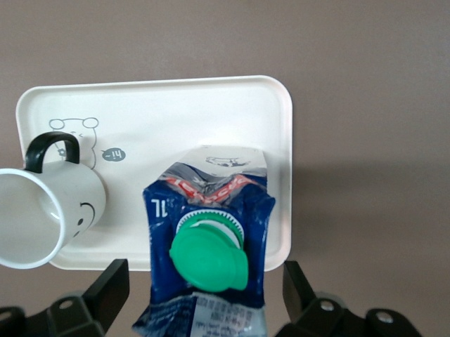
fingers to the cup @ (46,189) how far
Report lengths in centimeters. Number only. 17.1
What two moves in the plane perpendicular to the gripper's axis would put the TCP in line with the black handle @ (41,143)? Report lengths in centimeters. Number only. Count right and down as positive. [-16.4, -7.3]
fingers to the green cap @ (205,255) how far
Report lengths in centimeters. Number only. 5.6
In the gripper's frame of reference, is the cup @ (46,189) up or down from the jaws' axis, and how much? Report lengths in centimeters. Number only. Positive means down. -3.4
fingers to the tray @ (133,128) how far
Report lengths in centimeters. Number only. 20.5
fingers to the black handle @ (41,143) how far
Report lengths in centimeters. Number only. 20.6
